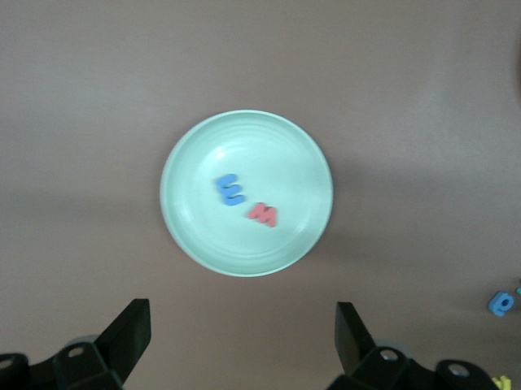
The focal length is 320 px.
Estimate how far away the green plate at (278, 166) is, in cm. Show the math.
Physical span ≈ 20.2 cm
Edges: (160, 193), (332, 193)
Span in the image = 332 - 160 = 172 px
Distance from the camera = focal length · physical span / span in the image = 320 · 20.2 / 172 = 37.6 cm
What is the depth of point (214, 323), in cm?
43.0
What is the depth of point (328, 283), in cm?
42.8
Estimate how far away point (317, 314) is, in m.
0.436
